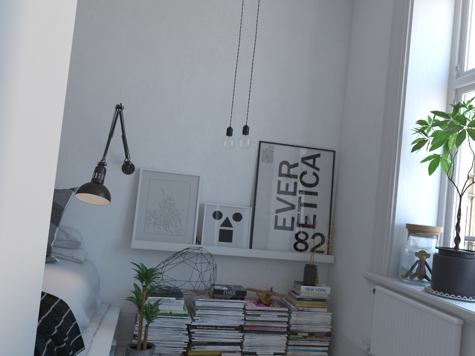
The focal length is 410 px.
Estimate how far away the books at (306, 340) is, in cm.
305.8
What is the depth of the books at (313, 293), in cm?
304.8
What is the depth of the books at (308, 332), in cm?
302.7
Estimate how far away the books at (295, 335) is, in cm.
298.8
